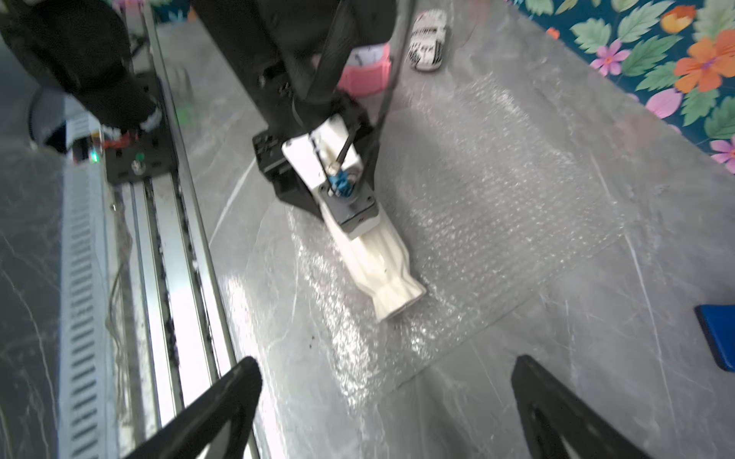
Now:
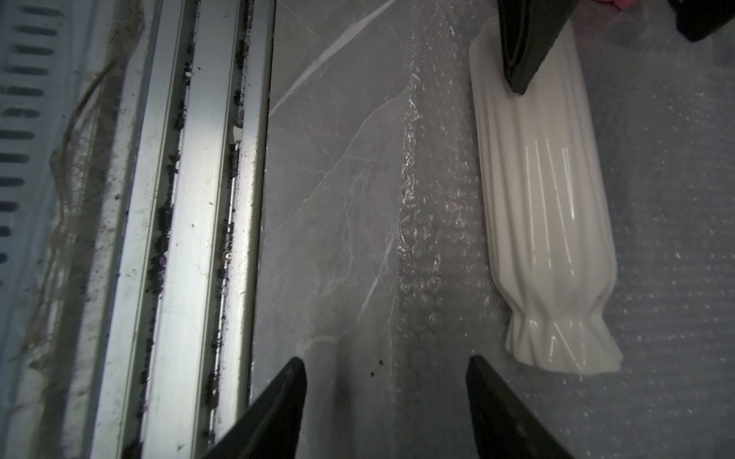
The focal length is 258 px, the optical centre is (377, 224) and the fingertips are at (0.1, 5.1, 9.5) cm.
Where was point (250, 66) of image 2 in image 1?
[191, 229]
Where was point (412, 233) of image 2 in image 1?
[309, 266]
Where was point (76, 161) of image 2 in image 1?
[117, 318]
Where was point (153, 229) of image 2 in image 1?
[165, 334]
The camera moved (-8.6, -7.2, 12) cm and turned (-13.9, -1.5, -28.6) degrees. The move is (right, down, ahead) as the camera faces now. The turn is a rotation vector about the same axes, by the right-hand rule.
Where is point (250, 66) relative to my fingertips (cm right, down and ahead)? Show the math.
In image 1: (191, 229)
Lens distortion: small, but non-square pixels can throw off triangulation
Depth ≈ 16.2 cm
Right of the camera ≈ -8.0 cm
Down from the camera ≈ -9.3 cm
Offset = (right, down, depth) − fingertips = (-8.0, -9.3, 16.2) − (0.1, 5.1, 9.5) = (-8.1, -14.4, 6.7) cm
Would closing now pinch that exact spot? no
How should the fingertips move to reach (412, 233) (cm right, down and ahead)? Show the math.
In image 1: (309, 266)
Lens distortion: small
Without the rotation = (309, 266) rotated by (13.9, 1.5, 28.6) degrees = (319, 170)
Shift in x = 319 − 412 = -93 px
Pixels from centre = 319 − 377 = -58 px
Depth = (focal length × move right − pixels from centre × move ahead) / shift = (258 × (-8.6) − (-58) × 12) / (-93) = (-2218.8 − (-696)) / (-93) = -1522.8 / (-93) = 16.4 cm
Right of the camera = (x − centre x) × depth / focal length = (412 − 377) × 16.4 / 258 = 2.2 cm
Down from the camera = (y − centre y) × depth / focal length = (233 − 224) × 16.4 / 258 = 0.6 cm
Offset = (right, down, depth) − fingertips = (2.2, 0.6, 16.4) − (0.1, 5.1, 9.5) = (2.1, -4.5, 6.9) cm
Would closing now pinch that exact spot? no
